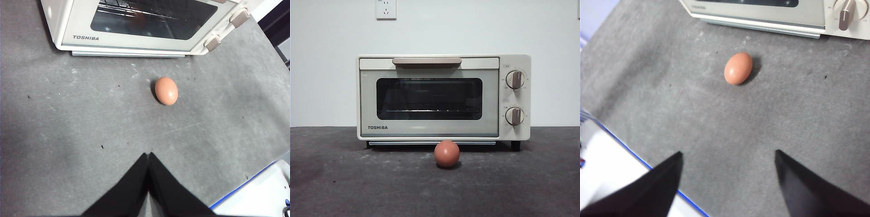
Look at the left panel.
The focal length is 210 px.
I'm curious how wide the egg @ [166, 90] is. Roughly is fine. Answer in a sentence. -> The egg @ [166, 90] has a width of 5 cm.
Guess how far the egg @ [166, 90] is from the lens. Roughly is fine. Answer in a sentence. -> The depth of the egg @ [166, 90] is 39 cm.
